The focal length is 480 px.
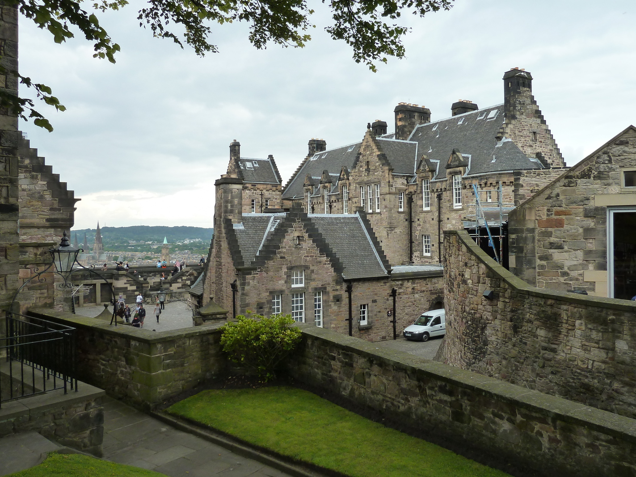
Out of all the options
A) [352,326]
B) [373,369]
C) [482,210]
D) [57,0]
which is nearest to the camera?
[57,0]

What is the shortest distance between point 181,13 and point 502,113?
32006 mm

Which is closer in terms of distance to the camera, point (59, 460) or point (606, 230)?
point (59, 460)

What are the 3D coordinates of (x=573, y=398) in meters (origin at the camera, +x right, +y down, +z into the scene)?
(4.27, 2.67, 7.86)

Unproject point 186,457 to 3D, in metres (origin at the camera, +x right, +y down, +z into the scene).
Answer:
(-2.02, 3.37, 7.44)

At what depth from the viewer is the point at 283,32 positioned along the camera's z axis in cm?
985

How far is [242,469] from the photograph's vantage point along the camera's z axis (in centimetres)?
697

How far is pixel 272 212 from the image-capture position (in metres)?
29.3

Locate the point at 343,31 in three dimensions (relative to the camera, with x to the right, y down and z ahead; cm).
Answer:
(50, -401, 926)

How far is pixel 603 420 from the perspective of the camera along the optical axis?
5316 mm

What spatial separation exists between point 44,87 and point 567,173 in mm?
9986

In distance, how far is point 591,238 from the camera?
10301mm

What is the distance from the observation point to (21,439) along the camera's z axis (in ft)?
20.5

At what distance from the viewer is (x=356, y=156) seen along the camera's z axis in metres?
45.3

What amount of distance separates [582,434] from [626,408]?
2.40m

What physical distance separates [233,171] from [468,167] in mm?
32542

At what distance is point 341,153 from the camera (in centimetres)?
5544

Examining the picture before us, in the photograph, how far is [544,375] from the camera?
8.51 m

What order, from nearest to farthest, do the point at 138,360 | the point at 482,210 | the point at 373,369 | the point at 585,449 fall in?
the point at 585,449 → the point at 373,369 → the point at 138,360 → the point at 482,210

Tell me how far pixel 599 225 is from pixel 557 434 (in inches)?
247

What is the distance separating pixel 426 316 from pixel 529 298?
59.1 feet

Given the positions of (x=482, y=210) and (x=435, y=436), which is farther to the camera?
(x=482, y=210)

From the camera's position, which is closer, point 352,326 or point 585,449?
point 585,449
